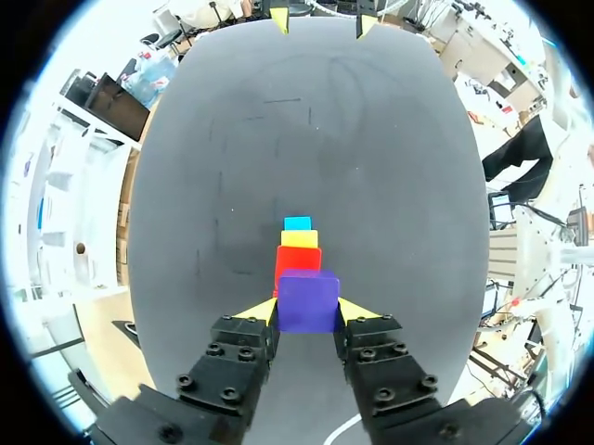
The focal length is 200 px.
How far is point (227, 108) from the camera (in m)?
0.273
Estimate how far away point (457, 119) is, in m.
0.261
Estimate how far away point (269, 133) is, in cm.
26.6
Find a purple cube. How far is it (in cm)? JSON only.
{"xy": [308, 292], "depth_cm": 9.0}
